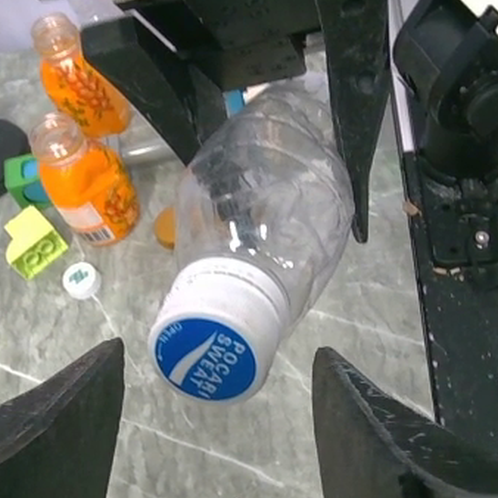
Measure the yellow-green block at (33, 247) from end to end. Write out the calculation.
Actual size ≈ 5.0 cm
Opposite edges: (11, 220), (48, 265)
Apparent size = √((48 - 11)² + (265 - 220)²) = 58 px
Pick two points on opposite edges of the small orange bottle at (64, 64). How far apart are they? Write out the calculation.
Actual size ≈ 11.6 cm
Opposite edges: (36, 22), (111, 133)
Apparent size = √((111 - 36)² + (133 - 22)²) = 134 px
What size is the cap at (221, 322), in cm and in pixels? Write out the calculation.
Actual size ≈ 3.4 cm
Opposite edges: (190, 397), (246, 262)
Apparent size = √((246 - 190)² + (397 - 262)²) = 146 px
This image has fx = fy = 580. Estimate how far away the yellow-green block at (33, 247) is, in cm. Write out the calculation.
Depth = focal length · actual size / apparent size = 580 · 5.0 / 58 = 50.0 cm
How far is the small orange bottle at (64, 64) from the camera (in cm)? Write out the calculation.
Depth = focal length · actual size / apparent size = 580 · 11.6 / 134 = 50.2 cm
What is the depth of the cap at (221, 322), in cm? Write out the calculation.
Depth = focal length · actual size / apparent size = 580 · 3.4 / 146 = 13.5 cm
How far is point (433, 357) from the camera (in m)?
0.406
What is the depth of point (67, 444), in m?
0.101
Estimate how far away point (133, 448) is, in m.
0.418
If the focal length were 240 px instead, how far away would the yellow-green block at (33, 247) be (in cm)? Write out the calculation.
Depth = focal length · actual size / apparent size = 240 · 5.0 / 58 = 20.7 cm
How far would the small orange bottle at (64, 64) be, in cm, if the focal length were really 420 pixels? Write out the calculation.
Depth = focal length · actual size / apparent size = 420 · 11.6 / 134 = 36.4 cm
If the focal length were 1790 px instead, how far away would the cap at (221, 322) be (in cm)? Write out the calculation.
Depth = focal length · actual size / apparent size = 1790 · 3.4 / 146 = 41.7 cm
